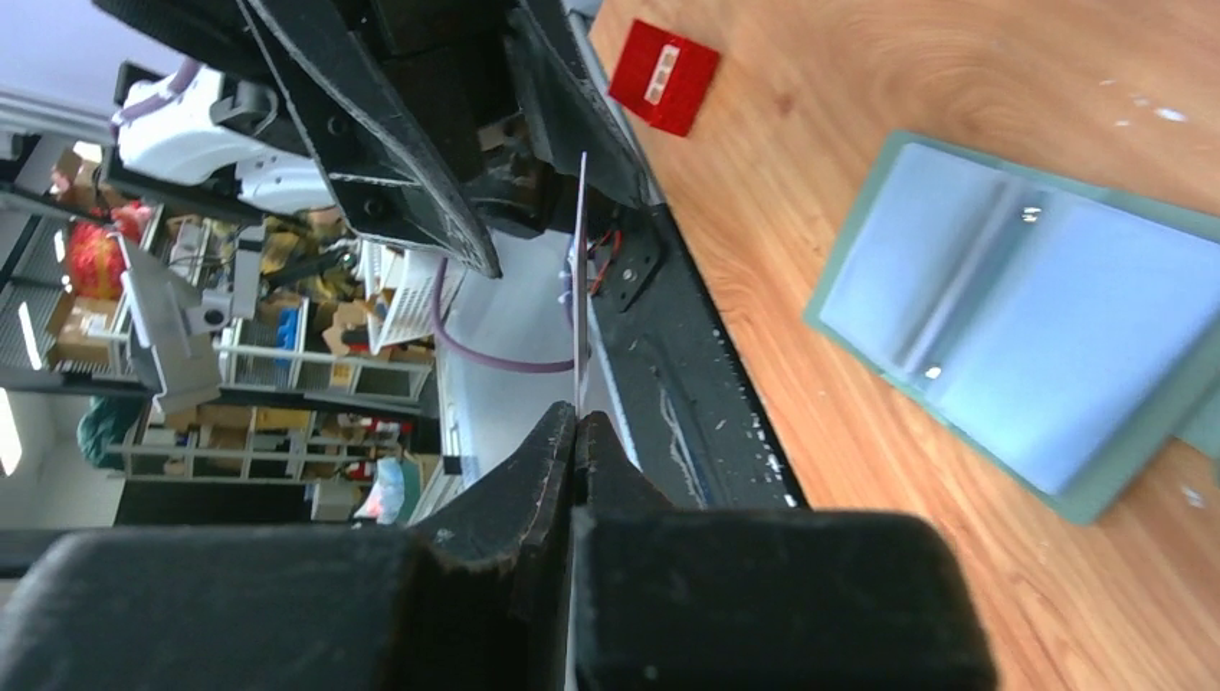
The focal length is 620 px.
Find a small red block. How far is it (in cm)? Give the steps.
Location: (666, 64)
Edges: (645, 120), (677, 37)
Apparent span = sqrt((677 - 645)^2 + (120 - 37)^2) = 89 px
True span: about 6.1 cm
Depth = focal length * true span / apparent span = 620 * 6.1 / 89 = 42.5 cm
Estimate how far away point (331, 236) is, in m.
1.29
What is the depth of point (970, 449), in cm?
25.0
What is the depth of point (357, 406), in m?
4.34
